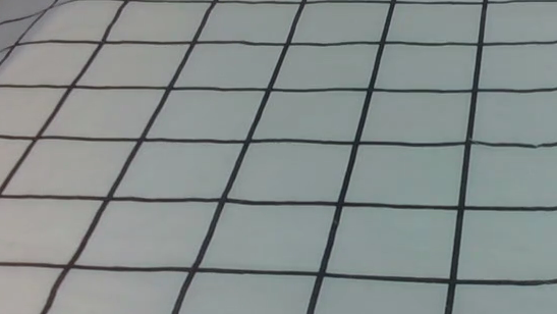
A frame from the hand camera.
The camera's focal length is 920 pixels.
<question>Checking: how far is the spot at x=300, y=98 from my camera right now, in centimeters? Roughly is fine. Number only.</question>
<answer>39</answer>
<question>i need the depth for the spot at x=205, y=92
Use centimeters. Roughly is fine. Number only.</question>
<answer>41</answer>
<question>What's the distance from my viewpoint to the spot at x=361, y=179, in centimeters? Roughly is fine. Number only.</question>
<answer>34</answer>
<question>Where along the depth axis is the spot at x=220, y=240, counting from the camera, in centimeters? Roughly is fine. Number only.</question>
<answer>33</answer>
<question>How much distance separates the camera from the spot at x=530, y=43, in centimeters? Roughly is fine. Number only.</question>
<answer>40</answer>
<question>how far is it the spot at x=300, y=98 to the spot at x=352, y=66
Use centimeters. Roughly is fine. Number only.</question>
<answer>3</answer>
